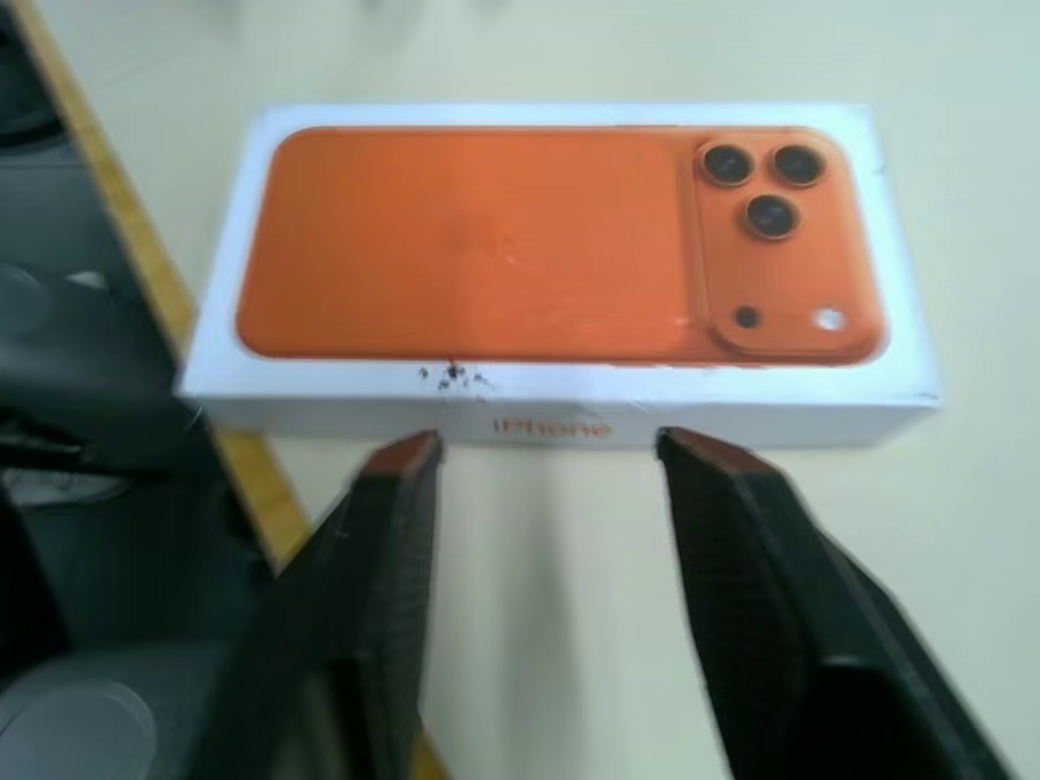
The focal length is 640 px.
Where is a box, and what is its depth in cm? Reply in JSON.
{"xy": [756, 402], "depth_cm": 13.9}
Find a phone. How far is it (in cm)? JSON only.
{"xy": [517, 244], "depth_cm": 15.5}
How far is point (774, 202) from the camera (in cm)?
15.8
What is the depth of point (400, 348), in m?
0.145
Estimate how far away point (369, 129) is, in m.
0.172
